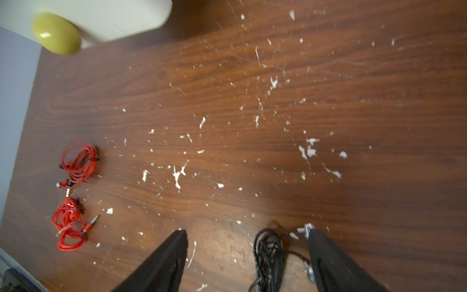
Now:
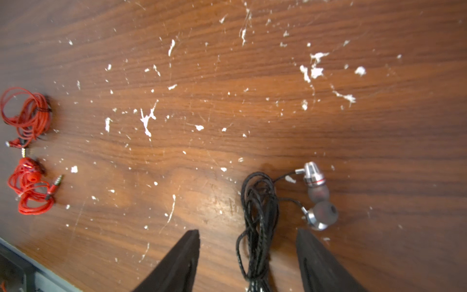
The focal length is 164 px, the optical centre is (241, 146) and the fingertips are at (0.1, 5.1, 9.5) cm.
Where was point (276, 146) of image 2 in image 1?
[282, 206]
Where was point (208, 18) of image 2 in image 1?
[231, 105]
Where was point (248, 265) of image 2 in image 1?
out of view
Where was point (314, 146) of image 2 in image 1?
[312, 209]
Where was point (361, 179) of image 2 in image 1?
[351, 241]
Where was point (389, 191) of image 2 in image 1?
[374, 253]
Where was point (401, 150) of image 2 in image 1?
[380, 219]
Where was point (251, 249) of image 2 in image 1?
out of view
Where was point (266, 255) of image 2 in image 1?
out of view
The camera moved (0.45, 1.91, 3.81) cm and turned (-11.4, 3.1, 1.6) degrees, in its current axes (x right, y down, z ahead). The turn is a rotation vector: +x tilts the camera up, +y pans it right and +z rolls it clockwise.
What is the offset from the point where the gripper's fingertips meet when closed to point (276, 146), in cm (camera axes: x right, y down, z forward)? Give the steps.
Same point in image 1: (282, 206)
Lens distortion: small, but non-square pixels can throw off triangulation
Estimated depth ≈ 11.4 cm
Right of the camera = (x − centre x) × depth ÷ focal length = (276 − 241) × 11.4 ÷ 164 = 2.4 cm
Down from the camera = (y − centre y) × depth ÷ focal length = (146 − 146) × 11.4 ÷ 164 = 0.0 cm
From the fingertips = (right, down, depth) − fingertips = (2.4, 0.0, 11.4) − (0.1, 5.1, 9.5) = (2.3, -5.1, 1.9) cm
Would the fingertips close on that exact spot? no
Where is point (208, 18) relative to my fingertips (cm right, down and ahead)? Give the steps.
Same point in image 1: (231, 105)
Lens distortion: small, but non-square pixels can throw off triangulation
Estimated depth ≈ 13.3 cm
Right of the camera ≈ -2.7 cm
Down from the camera ≈ -9.8 cm
From the fingertips = (right, down, depth) − fingertips = (-2.7, -9.8, 13.3) − (0.1, 5.1, 9.5) = (-2.8, -14.9, 3.8) cm
Would the fingertips close on that exact spot? no
